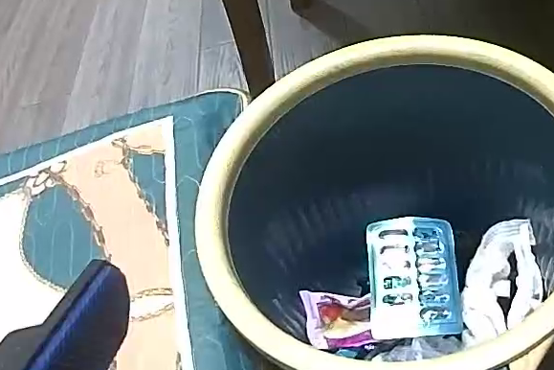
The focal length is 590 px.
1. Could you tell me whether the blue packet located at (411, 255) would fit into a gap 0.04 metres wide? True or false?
False
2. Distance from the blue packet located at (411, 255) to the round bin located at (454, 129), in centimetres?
It comes to 10.5 centimetres.
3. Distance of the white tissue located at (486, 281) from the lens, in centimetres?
The white tissue located at (486, 281) sits about 48.1 centimetres away.
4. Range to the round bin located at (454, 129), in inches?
18.4 inches.
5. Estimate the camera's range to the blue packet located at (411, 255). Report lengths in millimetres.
I'd estimate 451 millimetres.
